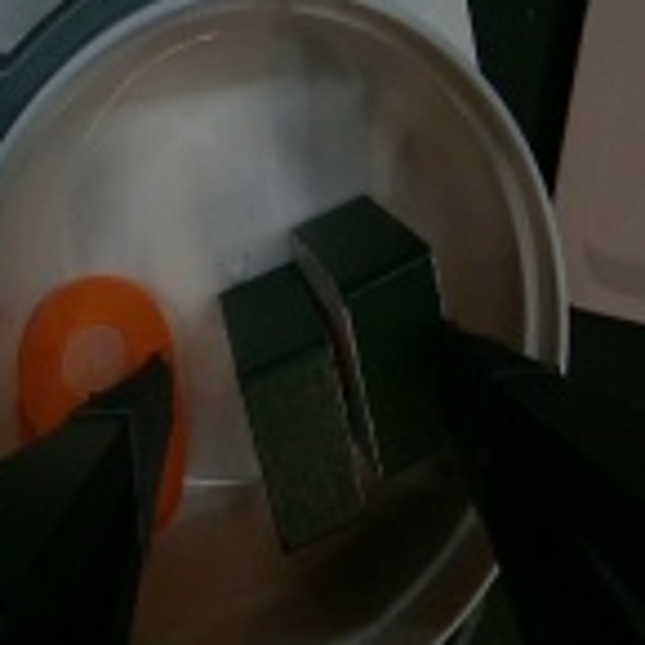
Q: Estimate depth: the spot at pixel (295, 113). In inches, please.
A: 6.5 inches
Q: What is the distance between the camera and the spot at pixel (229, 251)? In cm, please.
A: 17.7 centimetres
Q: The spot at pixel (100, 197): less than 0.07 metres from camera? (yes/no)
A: No
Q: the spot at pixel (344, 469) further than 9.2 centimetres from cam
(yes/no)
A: Yes
